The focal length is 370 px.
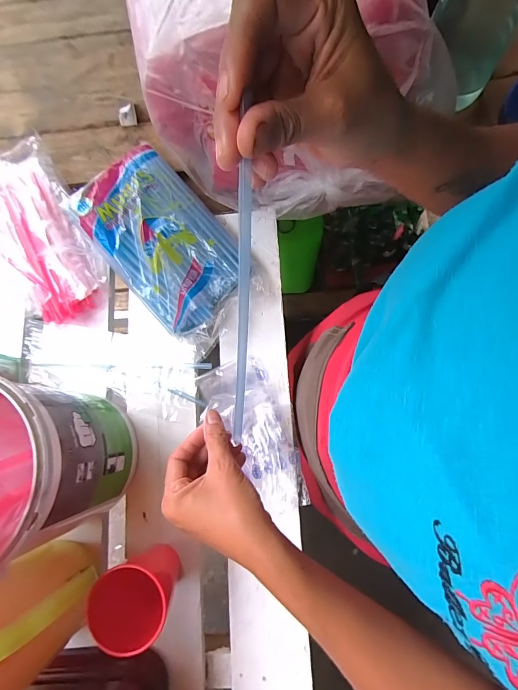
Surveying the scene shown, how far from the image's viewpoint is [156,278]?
50.3cm

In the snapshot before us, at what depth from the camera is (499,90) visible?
0.554m

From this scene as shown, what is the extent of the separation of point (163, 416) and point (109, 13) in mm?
729

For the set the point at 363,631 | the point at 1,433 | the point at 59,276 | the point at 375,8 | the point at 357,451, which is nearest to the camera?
the point at 357,451

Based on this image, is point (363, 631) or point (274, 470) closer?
point (363, 631)

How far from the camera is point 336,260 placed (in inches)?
40.62

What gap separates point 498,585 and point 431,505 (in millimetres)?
35

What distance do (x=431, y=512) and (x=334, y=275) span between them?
3.204 feet

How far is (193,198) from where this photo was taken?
0.535 meters

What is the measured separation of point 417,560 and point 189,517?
17.8 cm

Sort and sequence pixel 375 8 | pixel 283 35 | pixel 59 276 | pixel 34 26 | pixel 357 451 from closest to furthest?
1. pixel 283 35
2. pixel 357 451
3. pixel 375 8
4. pixel 59 276
5. pixel 34 26

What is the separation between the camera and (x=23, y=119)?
63.1cm

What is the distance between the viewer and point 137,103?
60.6cm

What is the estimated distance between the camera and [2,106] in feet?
2.090

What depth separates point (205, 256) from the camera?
1.620ft

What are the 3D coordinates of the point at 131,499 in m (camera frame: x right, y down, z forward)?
(-0.166, 0.201, 0.476)

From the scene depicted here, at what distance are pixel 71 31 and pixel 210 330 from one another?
643 millimetres

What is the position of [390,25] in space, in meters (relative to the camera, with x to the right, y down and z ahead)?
(0.140, -0.340, 0.389)

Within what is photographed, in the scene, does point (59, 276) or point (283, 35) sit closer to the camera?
point (283, 35)

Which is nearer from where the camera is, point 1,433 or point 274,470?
point 1,433

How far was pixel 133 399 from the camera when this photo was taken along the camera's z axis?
50.1cm

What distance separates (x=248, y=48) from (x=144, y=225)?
0.399m

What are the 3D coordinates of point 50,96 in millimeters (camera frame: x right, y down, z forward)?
(-365, -434, 639)
